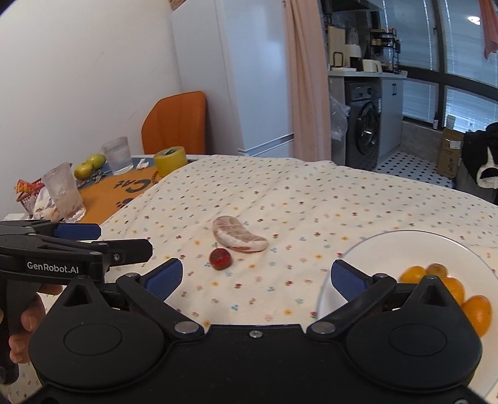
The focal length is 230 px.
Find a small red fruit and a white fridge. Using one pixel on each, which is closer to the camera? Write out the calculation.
Small red fruit: pixel (220, 258), depth: about 25.4 cm
White fridge: pixel (230, 48), depth: about 77.4 cm
Depths: 25.4 < 77.4
Answer: small red fruit
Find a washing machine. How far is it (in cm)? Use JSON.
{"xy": [362, 97], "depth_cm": 141.5}
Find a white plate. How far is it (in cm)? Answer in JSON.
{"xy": [389, 253], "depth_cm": 21.0}
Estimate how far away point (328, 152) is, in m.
1.267
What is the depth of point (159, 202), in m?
0.390
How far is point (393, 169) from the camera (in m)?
1.869
